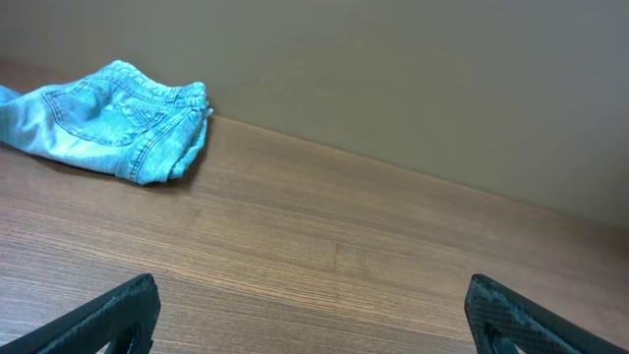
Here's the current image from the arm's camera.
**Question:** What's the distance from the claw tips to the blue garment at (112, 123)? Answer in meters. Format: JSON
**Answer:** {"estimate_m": 0.440}

